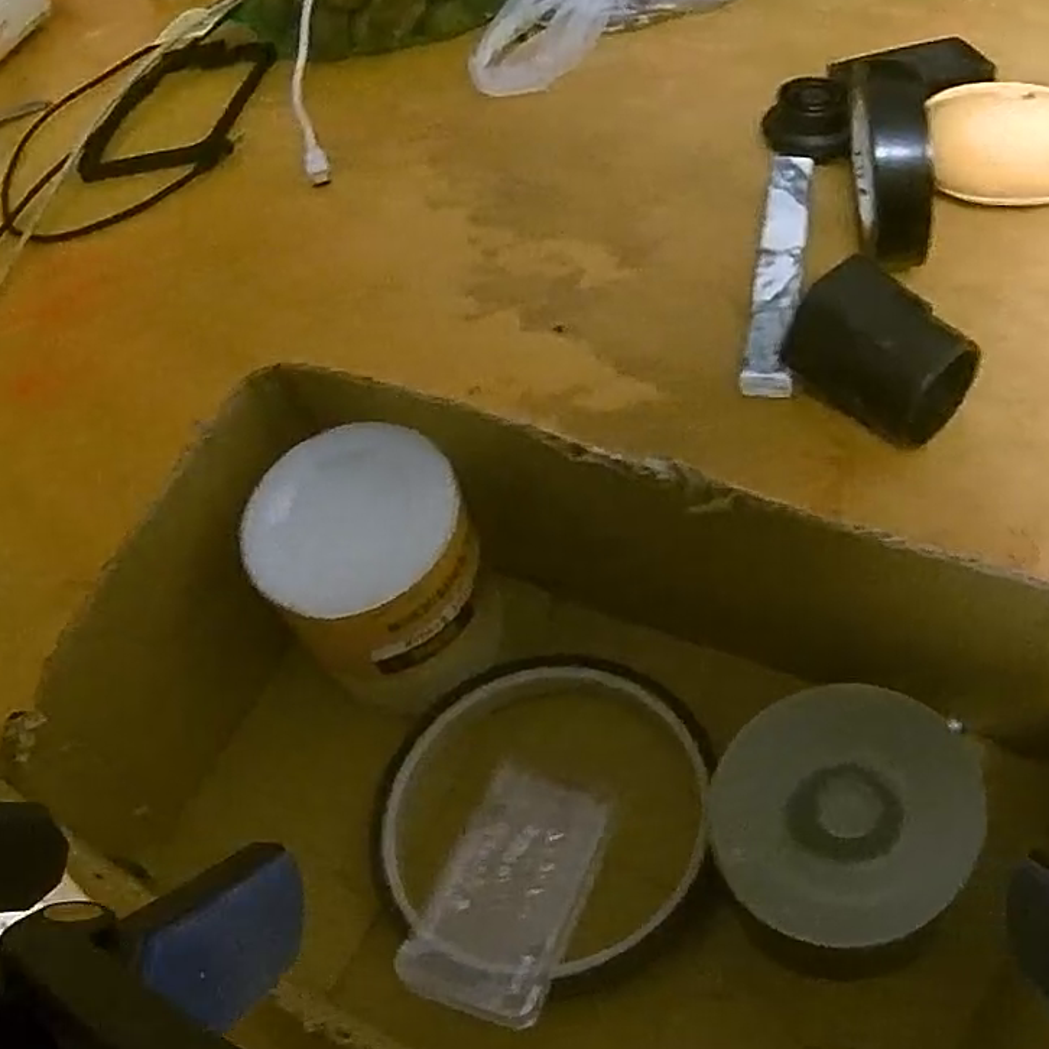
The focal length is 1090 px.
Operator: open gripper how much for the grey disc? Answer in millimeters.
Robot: 57 mm
